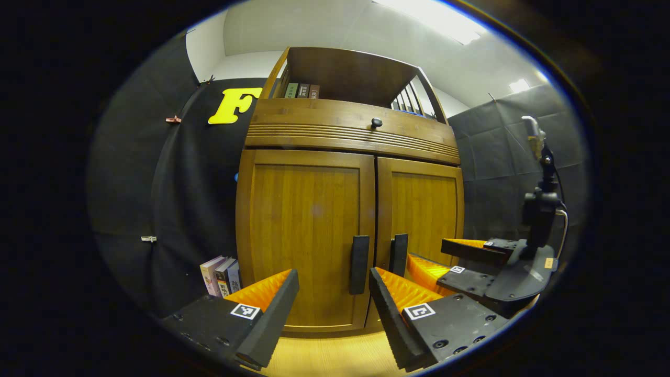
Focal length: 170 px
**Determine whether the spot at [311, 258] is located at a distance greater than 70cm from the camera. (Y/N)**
N

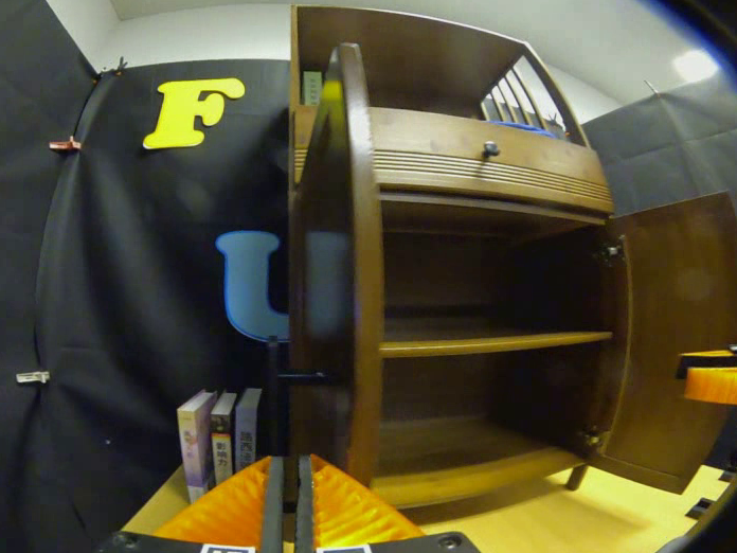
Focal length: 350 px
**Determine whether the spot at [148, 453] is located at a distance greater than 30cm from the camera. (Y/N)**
Y

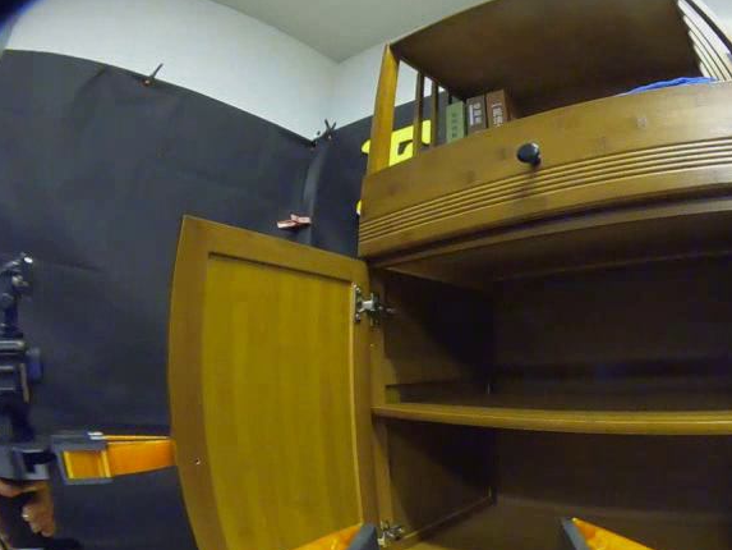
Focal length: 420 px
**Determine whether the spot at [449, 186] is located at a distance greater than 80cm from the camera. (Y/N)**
N

